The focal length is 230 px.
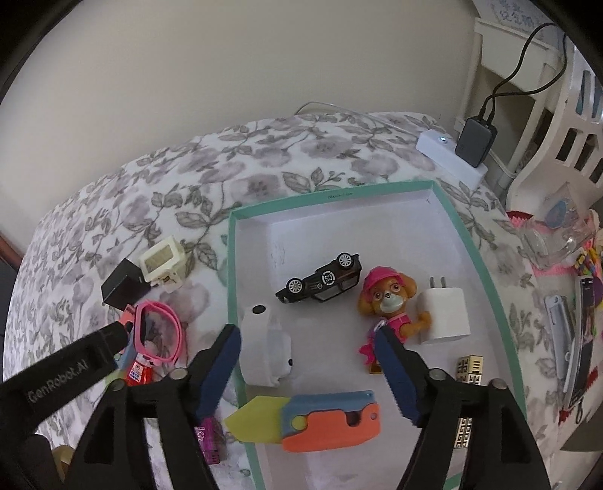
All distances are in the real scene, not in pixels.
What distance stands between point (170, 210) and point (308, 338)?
0.254 meters

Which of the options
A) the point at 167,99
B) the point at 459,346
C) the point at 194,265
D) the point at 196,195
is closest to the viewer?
the point at 459,346

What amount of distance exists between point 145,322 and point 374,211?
0.867 feet

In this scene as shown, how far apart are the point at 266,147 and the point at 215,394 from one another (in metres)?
0.341

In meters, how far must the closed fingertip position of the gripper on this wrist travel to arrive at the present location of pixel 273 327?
0.044

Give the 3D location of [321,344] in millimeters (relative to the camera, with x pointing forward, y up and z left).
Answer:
(183, -65, -13)

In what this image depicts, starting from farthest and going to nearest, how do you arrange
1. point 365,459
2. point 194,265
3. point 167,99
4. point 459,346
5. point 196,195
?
point 167,99 → point 196,195 → point 194,265 → point 459,346 → point 365,459

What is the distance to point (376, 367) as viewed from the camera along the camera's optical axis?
16.2 cm

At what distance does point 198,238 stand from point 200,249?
0.058ft

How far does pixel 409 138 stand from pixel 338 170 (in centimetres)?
16.5

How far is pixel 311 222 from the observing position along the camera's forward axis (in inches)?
9.53

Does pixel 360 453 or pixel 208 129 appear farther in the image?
pixel 208 129

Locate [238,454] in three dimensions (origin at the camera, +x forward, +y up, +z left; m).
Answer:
(0.142, -0.159, 0.057)

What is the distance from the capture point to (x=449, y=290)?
0.167m

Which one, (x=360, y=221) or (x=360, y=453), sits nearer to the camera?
(x=360, y=453)

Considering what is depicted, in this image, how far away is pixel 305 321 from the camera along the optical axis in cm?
19.4

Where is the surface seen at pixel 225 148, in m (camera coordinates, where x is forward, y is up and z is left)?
(0.338, 0.197, 0.136)

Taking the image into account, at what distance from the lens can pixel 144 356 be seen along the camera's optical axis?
158 millimetres

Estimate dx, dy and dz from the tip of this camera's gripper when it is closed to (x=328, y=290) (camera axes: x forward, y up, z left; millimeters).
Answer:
(50, 18, -16)

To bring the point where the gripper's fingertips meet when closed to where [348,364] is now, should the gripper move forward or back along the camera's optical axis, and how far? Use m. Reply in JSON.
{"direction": "forward", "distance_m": 0.044}

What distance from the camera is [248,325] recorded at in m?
0.150

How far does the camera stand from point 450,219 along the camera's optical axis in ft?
0.699

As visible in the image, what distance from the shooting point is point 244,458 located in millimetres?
140

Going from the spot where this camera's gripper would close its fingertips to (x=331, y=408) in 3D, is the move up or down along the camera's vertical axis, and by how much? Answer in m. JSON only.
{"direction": "down", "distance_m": 0.059}

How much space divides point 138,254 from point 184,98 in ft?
1.075

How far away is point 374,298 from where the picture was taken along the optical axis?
0.171m

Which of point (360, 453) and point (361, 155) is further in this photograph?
point (361, 155)
